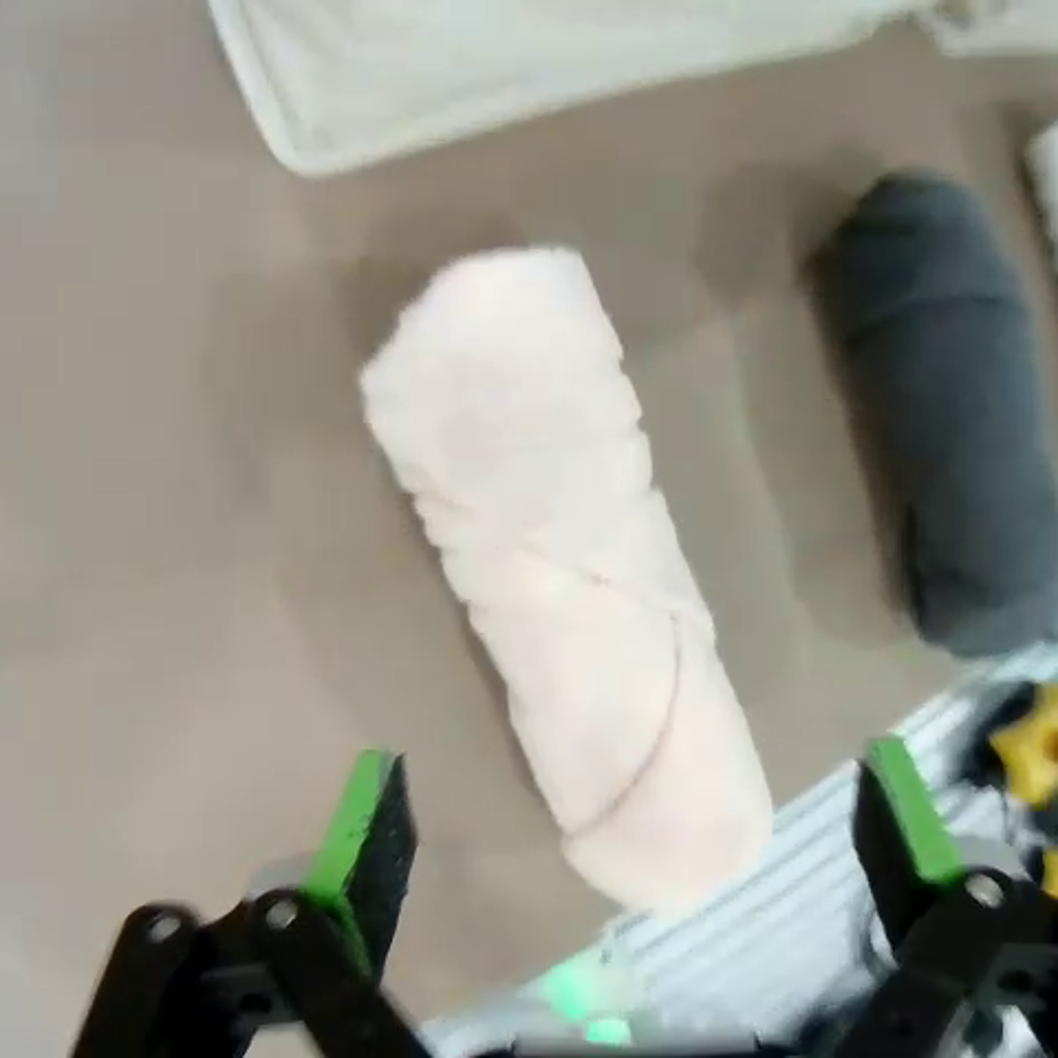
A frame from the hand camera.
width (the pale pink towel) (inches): 2.7
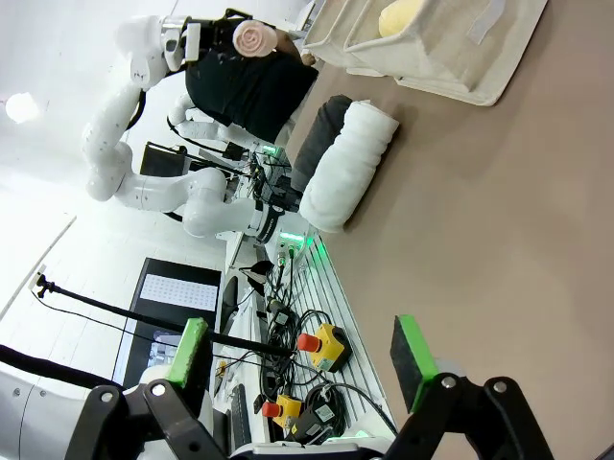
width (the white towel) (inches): 3.4
